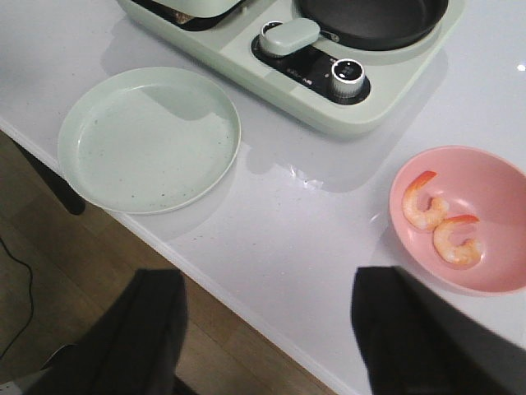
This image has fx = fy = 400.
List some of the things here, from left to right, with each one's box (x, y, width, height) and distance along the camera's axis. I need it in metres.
- light green plate: [58, 67, 183, 147]; 0.436 m
- light green electric stove: [118, 0, 347, 138]; 0.375 m
- black frying pan: [296, 0, 152, 50]; 0.429 m
- pink bowl: [390, 146, 136, 149]; 0.376 m
- shrimp: [403, 170, 47, 60]; 0.380 m
- shrimp: [433, 215, 49, 50]; 0.366 m

